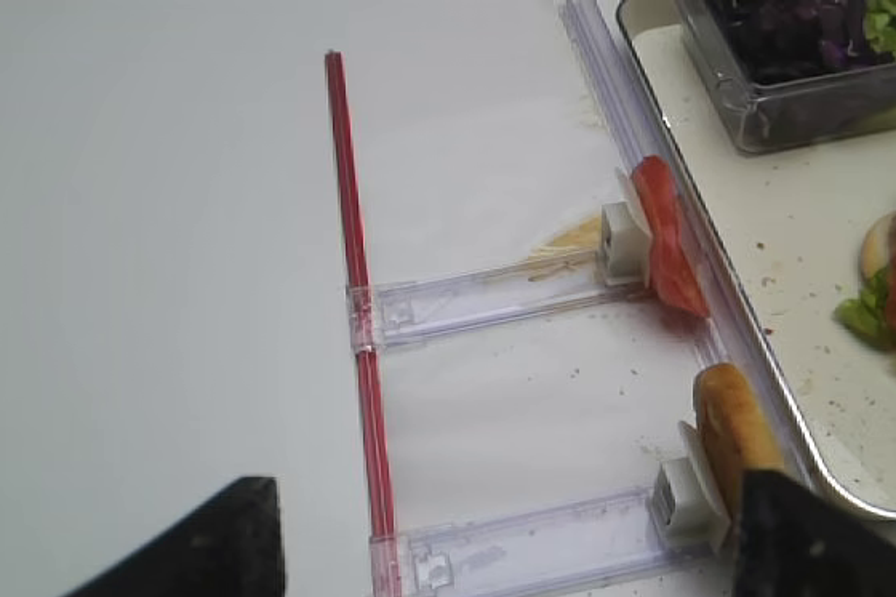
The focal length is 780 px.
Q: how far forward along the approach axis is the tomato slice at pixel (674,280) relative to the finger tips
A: 24.3 cm
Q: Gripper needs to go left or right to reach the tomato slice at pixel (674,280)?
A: Right
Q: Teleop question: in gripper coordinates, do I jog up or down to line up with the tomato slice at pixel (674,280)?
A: Down
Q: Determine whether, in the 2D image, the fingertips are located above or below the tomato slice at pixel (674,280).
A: Below
